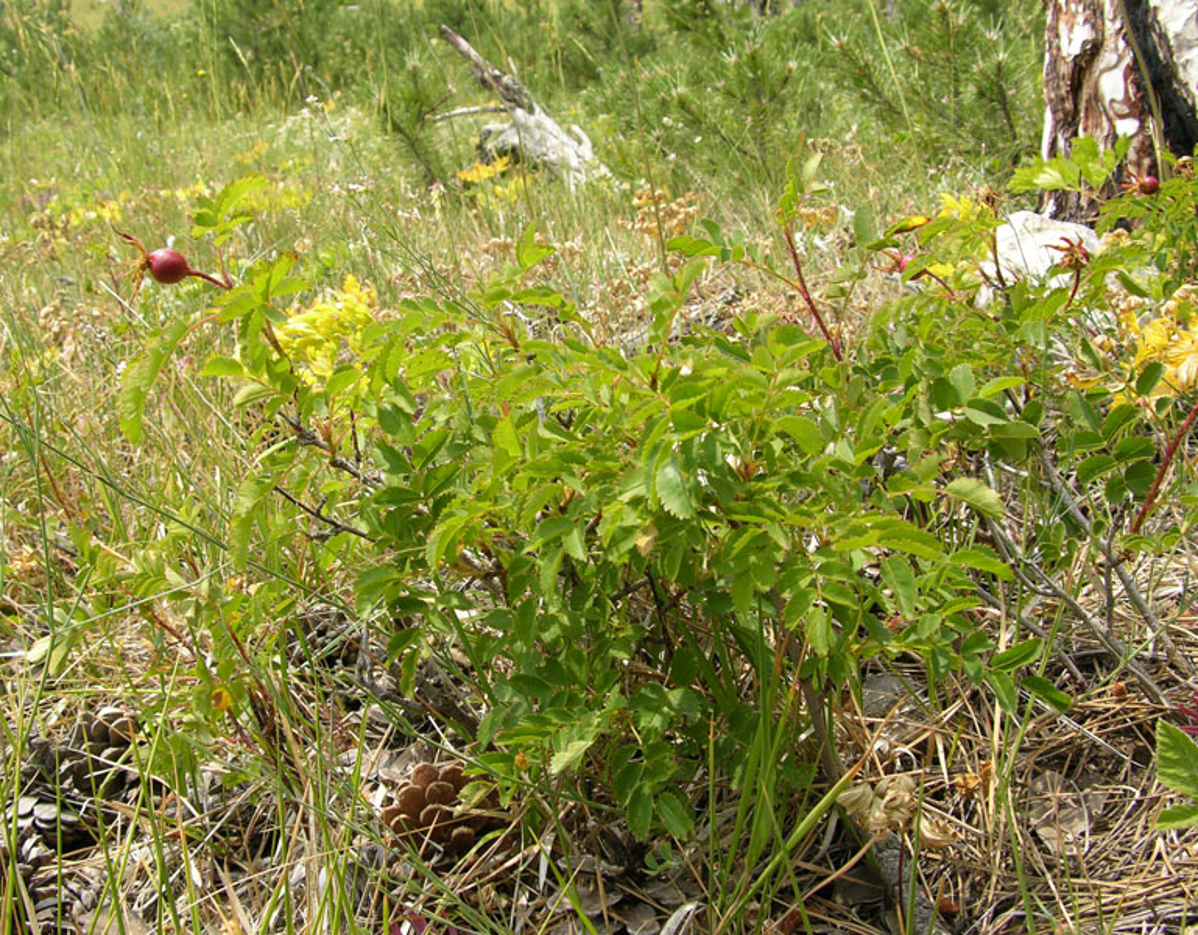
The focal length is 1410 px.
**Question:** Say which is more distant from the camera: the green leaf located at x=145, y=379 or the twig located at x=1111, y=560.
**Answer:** The twig, by depth.

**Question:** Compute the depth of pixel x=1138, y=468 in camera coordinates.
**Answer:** Estimated at 65.9 centimetres.

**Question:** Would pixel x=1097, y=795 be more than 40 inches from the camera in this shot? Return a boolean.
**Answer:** False

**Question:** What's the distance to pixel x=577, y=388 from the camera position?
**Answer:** Looks like 59.6 centimetres.

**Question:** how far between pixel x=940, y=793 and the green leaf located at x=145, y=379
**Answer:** Estimated: 43.2 centimetres.

